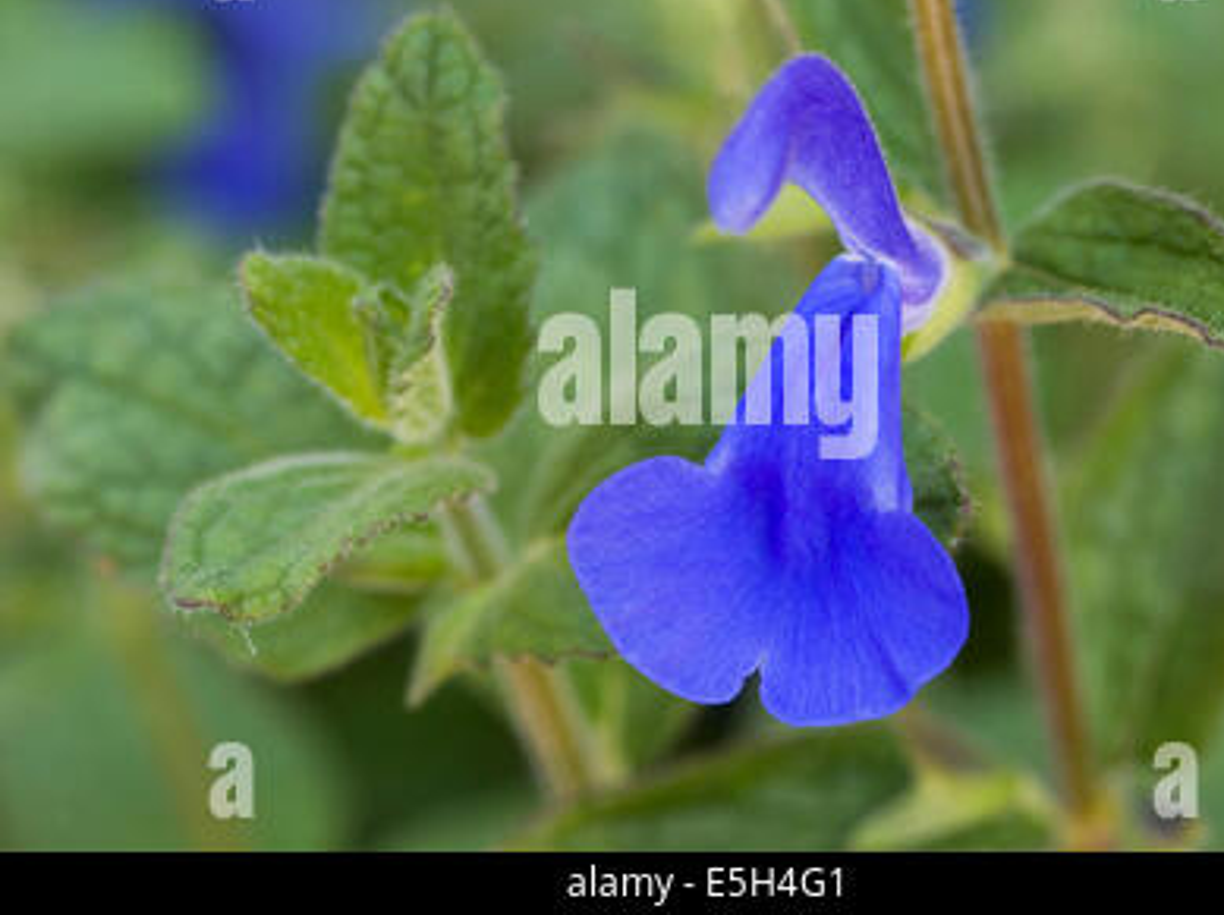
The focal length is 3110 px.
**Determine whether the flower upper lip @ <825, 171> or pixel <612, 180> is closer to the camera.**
The flower upper lip @ <825, 171>.

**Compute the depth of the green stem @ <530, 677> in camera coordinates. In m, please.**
Around 0.147 m.

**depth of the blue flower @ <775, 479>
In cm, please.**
Around 12.2 cm.

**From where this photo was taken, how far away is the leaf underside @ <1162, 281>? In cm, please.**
Around 13.2 cm.

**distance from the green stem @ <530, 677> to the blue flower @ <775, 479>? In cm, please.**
Around 2.9 cm.

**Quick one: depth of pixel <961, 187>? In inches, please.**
Around 5.4 in.

